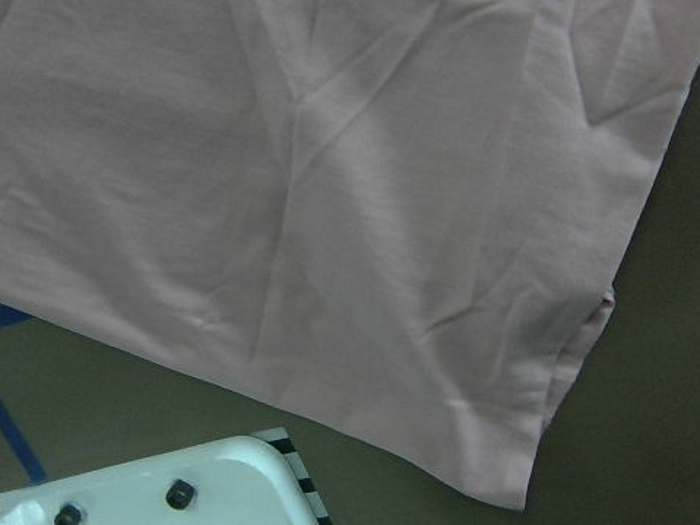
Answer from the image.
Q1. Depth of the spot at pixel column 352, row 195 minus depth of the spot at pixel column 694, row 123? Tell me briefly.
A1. About 3.4 cm further away.

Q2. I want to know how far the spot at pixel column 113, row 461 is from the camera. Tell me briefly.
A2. Roughly 31.0 cm.

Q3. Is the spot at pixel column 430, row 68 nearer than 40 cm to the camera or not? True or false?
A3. True.

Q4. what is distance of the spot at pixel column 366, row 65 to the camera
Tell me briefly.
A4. It's 21.6 cm away.

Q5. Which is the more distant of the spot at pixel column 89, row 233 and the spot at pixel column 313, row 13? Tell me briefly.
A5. I'd go with the spot at pixel column 89, row 233.

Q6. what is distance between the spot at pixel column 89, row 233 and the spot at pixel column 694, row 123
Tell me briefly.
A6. It's about 21.7 cm.

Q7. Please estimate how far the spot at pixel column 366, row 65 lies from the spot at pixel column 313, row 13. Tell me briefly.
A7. The distance is about 2.3 cm.

